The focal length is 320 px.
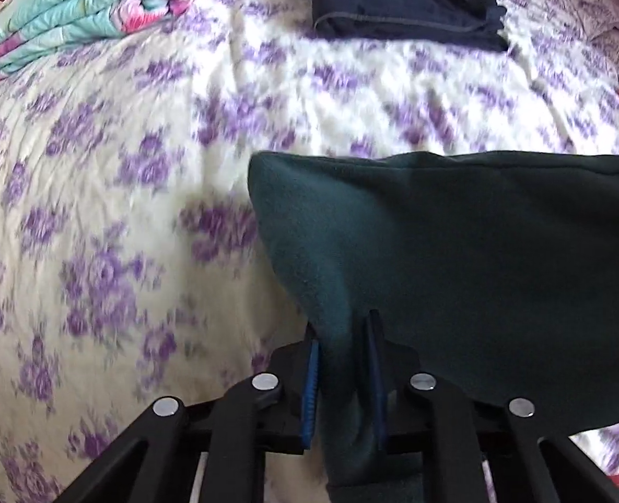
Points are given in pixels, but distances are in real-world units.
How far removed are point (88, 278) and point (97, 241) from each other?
0.080 feet

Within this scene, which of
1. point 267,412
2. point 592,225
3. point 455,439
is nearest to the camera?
point 455,439

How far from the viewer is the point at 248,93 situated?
23.8 centimetres

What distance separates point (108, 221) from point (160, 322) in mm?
75

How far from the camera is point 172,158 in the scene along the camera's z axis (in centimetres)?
20.1

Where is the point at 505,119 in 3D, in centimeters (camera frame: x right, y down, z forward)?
(18.2, -12.4, 24.3)

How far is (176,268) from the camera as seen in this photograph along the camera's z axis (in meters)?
0.17

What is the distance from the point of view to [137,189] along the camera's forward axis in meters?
0.19

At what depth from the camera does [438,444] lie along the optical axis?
50 millimetres

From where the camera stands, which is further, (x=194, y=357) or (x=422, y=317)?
(x=194, y=357)

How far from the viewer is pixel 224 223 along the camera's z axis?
0.20m

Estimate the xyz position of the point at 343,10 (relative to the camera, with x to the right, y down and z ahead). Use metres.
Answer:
(0.028, -0.243, 0.256)

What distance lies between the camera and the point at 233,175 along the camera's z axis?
20.8 cm

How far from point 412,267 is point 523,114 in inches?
10.32

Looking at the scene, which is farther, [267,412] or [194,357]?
[194,357]

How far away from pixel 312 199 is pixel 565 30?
0.72m

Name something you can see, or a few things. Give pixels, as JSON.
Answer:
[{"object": "dark green fleece pants", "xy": [491, 276]}]

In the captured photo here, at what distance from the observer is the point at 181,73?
23.2cm
